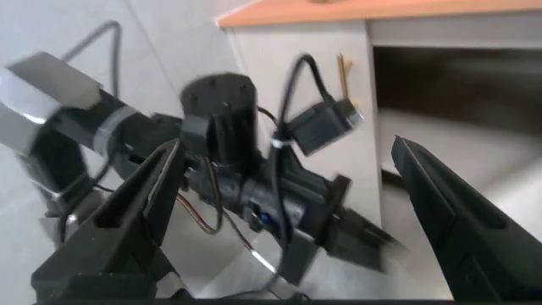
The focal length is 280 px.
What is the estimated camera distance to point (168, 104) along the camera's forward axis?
2.432 ft

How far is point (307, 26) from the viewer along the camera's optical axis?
54.3 centimetres

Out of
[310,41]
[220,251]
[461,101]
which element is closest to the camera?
[310,41]

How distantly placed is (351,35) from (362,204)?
499 mm

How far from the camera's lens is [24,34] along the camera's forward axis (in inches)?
21.06

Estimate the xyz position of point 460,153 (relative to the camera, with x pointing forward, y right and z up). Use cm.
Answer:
(62.7, 43.1, -0.2)

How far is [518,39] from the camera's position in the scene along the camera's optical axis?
338 mm

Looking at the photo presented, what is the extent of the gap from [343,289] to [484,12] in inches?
32.12

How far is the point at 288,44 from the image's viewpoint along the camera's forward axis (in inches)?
24.27

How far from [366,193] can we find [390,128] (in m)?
0.192

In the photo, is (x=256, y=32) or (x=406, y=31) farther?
(x=256, y=32)

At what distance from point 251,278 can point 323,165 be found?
19.52 inches

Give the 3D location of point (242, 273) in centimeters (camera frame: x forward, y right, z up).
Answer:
(102.1, -10.4, -44.4)

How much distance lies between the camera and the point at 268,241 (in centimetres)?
108.9

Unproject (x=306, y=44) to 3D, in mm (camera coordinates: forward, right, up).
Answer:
(578, 75, 226)

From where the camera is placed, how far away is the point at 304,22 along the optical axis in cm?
54.1

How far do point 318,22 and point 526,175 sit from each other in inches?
19.66

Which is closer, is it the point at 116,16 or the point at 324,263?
the point at 116,16

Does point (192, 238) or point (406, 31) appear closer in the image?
point (406, 31)

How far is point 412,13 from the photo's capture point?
37.8 centimetres

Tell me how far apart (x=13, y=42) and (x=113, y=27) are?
18.1 cm

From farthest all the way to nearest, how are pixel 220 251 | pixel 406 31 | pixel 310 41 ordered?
pixel 220 251
pixel 310 41
pixel 406 31

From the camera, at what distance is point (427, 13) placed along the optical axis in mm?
367
